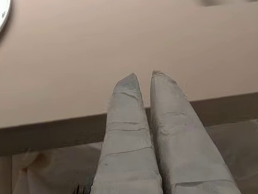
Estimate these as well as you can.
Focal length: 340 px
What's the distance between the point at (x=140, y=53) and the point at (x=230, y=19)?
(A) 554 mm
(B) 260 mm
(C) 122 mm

C

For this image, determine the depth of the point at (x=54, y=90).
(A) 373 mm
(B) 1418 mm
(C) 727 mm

A

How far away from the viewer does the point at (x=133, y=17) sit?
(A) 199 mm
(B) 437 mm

B

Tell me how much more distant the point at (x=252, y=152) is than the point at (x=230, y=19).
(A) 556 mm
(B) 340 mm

B

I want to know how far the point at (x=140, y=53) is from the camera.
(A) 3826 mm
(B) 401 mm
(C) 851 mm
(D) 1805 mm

B

